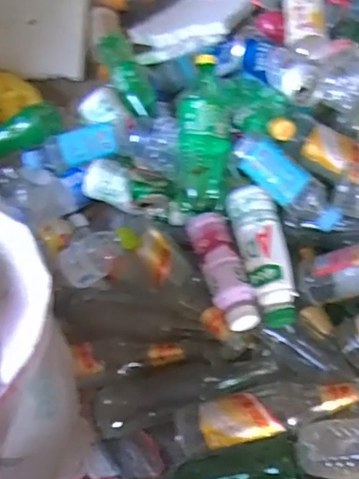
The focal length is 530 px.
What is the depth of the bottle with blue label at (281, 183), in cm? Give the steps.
Endpoints: (238, 139), (336, 226)
Actual span: about 18.5 cm
Span in the image = sqrt((336 - 238)^2 + (226 - 139)^2) = 131 px
Depth = focal length * actual span / span in the image = 530 * 18.5 / 131 = 74.8 cm
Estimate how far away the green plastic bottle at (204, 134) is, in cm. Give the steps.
Endpoints: (202, 53), (204, 212)
Actual span: about 24.1 cm
Span in the image = sqrt((204 - 202)^2 + (212 - 53)^2) = 159 px
Depth = focal length * actual span / span in the image = 530 * 24.1 / 159 = 80.3 cm
